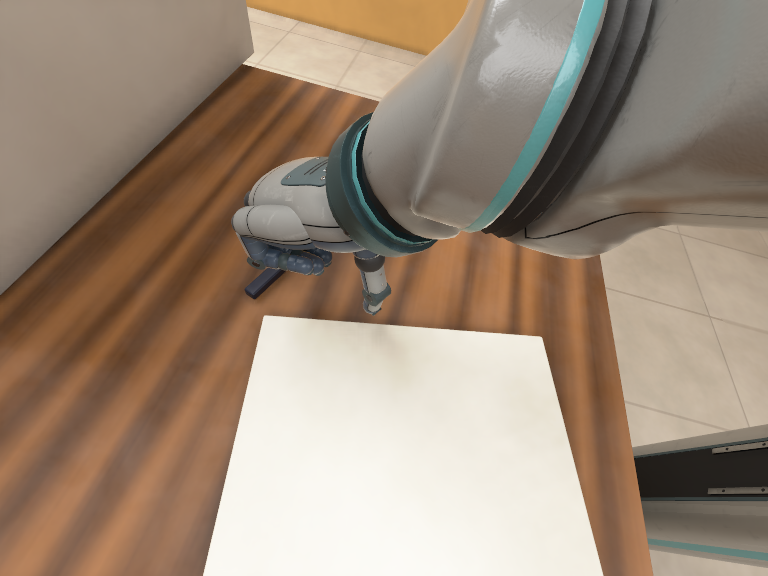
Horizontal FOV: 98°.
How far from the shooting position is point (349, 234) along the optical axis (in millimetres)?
154

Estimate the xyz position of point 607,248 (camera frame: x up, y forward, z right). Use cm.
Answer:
(1.1, 9.4, 6.2)

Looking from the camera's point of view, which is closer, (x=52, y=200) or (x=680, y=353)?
(x=52, y=200)

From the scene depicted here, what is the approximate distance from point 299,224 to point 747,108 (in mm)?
158

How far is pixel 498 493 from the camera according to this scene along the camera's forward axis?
24.4 centimetres

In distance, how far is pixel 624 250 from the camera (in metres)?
1.603

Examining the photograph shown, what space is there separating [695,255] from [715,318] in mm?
371

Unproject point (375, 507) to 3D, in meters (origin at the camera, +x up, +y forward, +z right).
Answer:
(-0.150, 0.229, -0.006)

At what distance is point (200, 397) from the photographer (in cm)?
26.0

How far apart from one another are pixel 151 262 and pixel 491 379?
1.085 ft

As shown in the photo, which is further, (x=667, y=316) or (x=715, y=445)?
(x=667, y=316)

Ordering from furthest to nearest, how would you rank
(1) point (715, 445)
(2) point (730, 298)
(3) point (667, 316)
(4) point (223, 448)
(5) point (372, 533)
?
(2) point (730, 298) → (3) point (667, 316) → (1) point (715, 445) → (4) point (223, 448) → (5) point (372, 533)

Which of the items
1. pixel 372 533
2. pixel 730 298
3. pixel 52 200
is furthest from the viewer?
pixel 730 298

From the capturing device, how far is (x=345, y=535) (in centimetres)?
21.8

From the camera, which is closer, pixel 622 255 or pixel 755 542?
pixel 755 542

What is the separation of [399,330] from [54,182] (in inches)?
13.12

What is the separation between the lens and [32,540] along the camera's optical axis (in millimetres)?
205

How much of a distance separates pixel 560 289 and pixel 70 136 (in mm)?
500

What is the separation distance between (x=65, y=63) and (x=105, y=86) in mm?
39

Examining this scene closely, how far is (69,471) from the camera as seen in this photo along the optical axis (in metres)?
0.225

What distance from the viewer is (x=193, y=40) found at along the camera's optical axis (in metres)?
0.409

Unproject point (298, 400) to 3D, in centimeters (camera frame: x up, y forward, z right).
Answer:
(-8.7, 25.8, -6.6)

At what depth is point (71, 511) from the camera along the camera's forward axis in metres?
0.214
